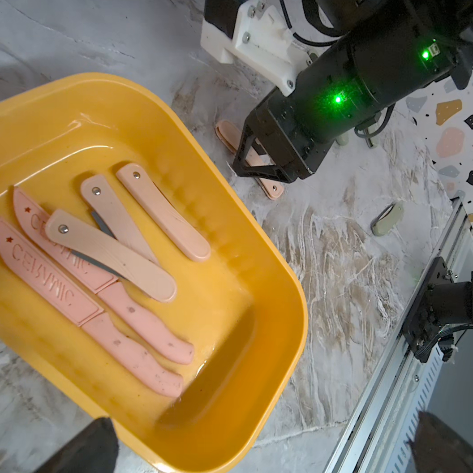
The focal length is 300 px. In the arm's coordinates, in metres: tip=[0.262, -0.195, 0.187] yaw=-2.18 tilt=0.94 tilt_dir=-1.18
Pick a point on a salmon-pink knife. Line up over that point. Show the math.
Salmon-pink knife: pixel (92, 275)
Where the gripper would land: (130, 383)
Offset right in the picture ~ -0.037 m
Offset up in the picture ~ 0.073 m
Picture right, in the arm's axes = (cos(yaw), sin(yaw)) = (cos(-2.18), sin(-2.18)) = (-0.572, -0.820)
Picture up, in the arm's axes = (-sin(yaw), cos(yaw)) = (0.820, -0.572)
Move = offset right * picture right + offset up * picture up = -0.037 * (-0.572, -0.820) + 0.073 * (0.820, -0.572) = (0.081, -0.011) m
New position = tip + move = (0.262, -0.195) + (0.081, -0.011) = (0.343, -0.206) m
Distance to move = sqrt(0.081**2 + (-0.011)**2) = 0.082 m
Lined up before moving (within 0.02 m)? 0.082 >= 0.02, so no
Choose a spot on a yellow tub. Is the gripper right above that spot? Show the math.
Yellow tub: pixel (86, 124)
Where the gripper would land: (130, 383)
Offset right in the picture ~ -0.057 m
Offset up in the picture ~ 0.170 m
Picture right, in the arm's axes = (cos(yaw), sin(yaw)) = (cos(-2.18), sin(-2.18)) = (-0.572, -0.820)
Picture up, in the arm's axes = (-sin(yaw), cos(yaw)) = (0.820, -0.572)
Move = offset right * picture right + offset up * picture up = -0.057 * (-0.572, -0.820) + 0.170 * (0.820, -0.572) = (0.172, -0.050) m
New position = tip + move = (0.262, -0.195) + (0.172, -0.050) = (0.434, -0.245) m
Distance to move = sqrt(0.172**2 + (-0.050)**2) = 0.179 m
Lined up (within 0.02 m)? 0.179 >= 0.02, so no
